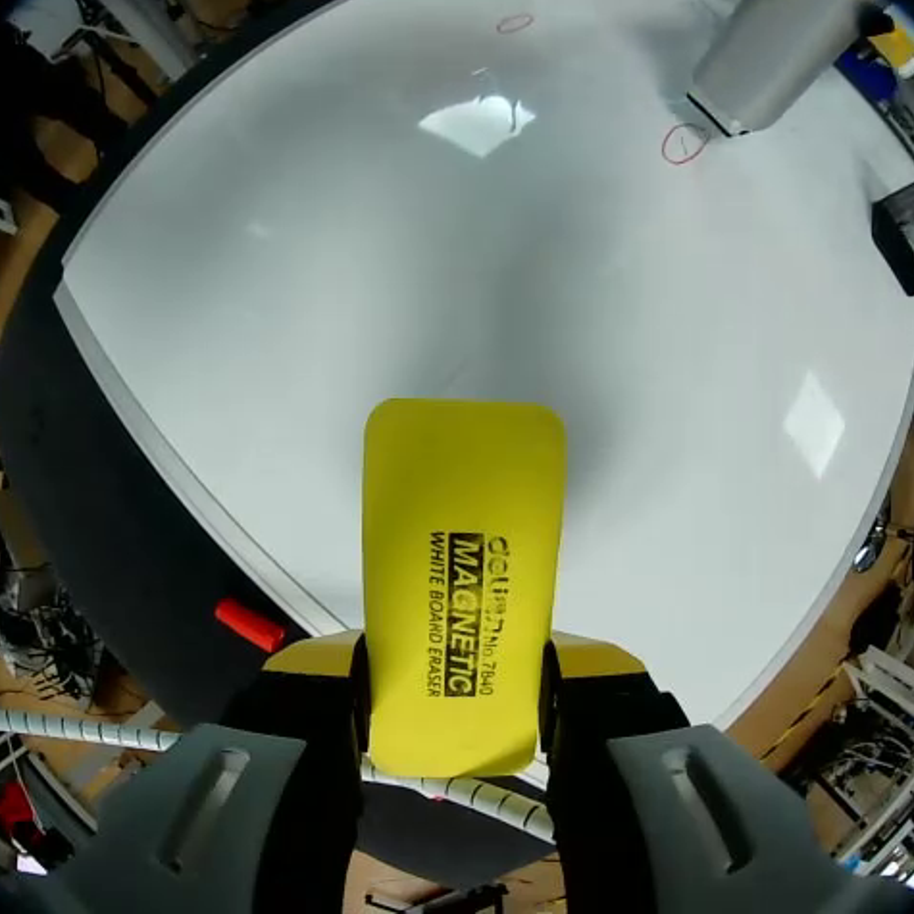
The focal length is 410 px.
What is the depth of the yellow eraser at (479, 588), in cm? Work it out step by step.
True span ≈ 4.3 cm
Opposite edges: (364, 588), (553, 588)
Span in the image = 553 - 364 = 189 px
Distance from the camera = focal length × true span / span in the image = 410 × 4.3 / 189 = 9.3 cm
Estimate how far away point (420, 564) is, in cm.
8.6
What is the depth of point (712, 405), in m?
0.169
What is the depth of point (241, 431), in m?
0.178
